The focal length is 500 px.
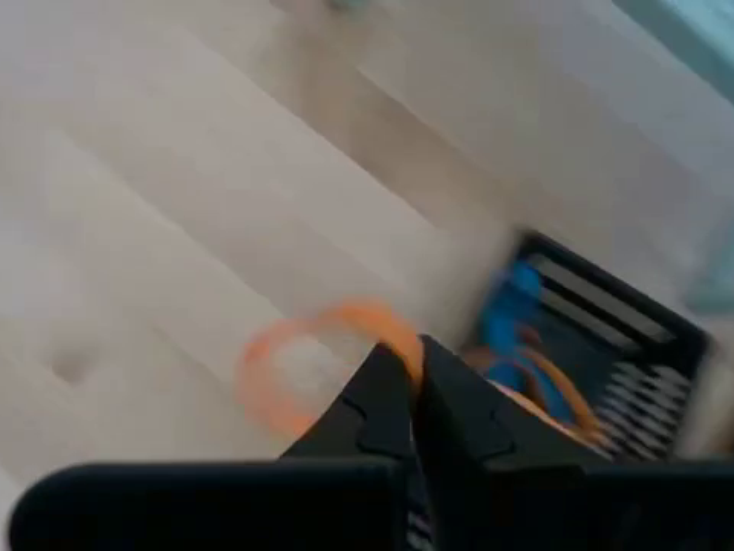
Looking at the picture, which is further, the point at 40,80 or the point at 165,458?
the point at 40,80

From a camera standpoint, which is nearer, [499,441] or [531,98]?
[499,441]

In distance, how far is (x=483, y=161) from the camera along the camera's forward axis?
0.981 feet

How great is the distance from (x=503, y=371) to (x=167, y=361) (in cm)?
17.5

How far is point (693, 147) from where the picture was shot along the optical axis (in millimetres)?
322

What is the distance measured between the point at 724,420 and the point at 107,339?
345 millimetres

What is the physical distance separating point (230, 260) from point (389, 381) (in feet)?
0.668

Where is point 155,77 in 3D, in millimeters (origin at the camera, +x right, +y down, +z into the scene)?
(-121, -113, 281)

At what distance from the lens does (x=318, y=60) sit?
0.976ft

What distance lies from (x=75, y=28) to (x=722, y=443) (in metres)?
0.442

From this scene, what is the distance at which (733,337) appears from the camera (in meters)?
0.299

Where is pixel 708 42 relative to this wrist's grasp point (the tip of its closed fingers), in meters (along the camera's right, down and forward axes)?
(0.110, -0.100, 0.063)

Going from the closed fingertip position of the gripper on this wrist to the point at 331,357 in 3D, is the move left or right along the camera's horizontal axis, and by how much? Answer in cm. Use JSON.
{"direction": "left", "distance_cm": 2.9}

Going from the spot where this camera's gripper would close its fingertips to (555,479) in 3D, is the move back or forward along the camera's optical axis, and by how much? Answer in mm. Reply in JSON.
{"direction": "back", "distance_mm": 63}

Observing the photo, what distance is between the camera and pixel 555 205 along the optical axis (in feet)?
0.983

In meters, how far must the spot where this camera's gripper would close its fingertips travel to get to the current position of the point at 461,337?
0.172

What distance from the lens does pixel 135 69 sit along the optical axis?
0.920 ft

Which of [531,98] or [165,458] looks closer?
[165,458]

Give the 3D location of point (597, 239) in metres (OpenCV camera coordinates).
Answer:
(0.139, -0.022, 0.299)

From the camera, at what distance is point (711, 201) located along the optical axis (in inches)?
12.43

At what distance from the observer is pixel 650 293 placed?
0.974 feet

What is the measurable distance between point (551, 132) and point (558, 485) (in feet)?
0.992

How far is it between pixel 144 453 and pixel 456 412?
220 millimetres

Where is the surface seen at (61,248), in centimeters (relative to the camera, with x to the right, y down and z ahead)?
(-15.9, -1.4, 25.6)

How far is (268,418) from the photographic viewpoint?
25.3cm

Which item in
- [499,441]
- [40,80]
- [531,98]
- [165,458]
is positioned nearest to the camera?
[499,441]

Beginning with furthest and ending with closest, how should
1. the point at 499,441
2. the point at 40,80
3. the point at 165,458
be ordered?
the point at 40,80 → the point at 165,458 → the point at 499,441
